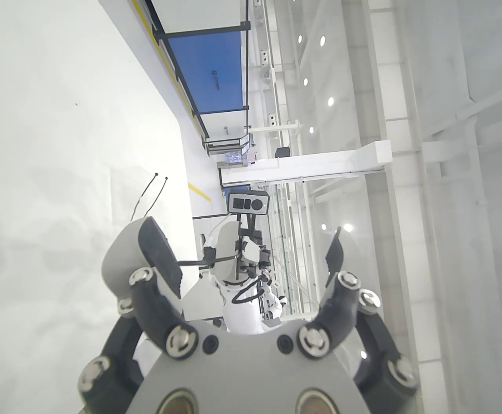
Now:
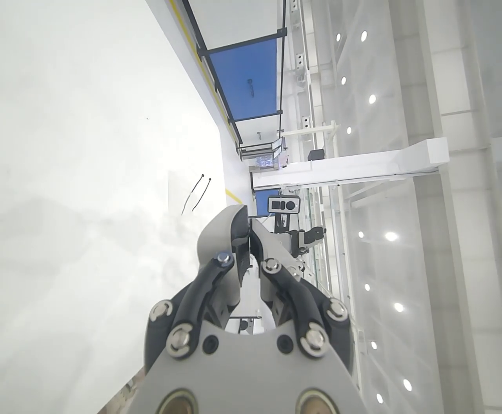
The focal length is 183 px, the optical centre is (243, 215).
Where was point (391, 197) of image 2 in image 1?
[347, 193]
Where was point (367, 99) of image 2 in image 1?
[326, 101]
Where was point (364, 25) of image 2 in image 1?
[322, 30]
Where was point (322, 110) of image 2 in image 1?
[287, 109]
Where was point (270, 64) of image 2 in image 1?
[234, 58]
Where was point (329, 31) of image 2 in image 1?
[291, 32]
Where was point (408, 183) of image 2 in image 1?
[361, 180]
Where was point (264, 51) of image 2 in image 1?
[227, 43]
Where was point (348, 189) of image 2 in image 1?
[312, 185]
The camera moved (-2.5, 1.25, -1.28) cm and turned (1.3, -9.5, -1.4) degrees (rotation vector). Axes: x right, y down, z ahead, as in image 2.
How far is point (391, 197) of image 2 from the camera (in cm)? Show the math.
Same point in image 1: (347, 193)
Lens distortion: small
Without the rotation = (347, 193) rotated by (-1.3, 9.5, 1.4) degrees = (392, 198)
Parallax in x = 392 - 391 = 1 px, too small to triangulate
Depth ~ 301.2 cm
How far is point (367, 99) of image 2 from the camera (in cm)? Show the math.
Same point in image 1: (326, 101)
Lens distortion: too large to triangulate
Depth ~ 320.5 cm
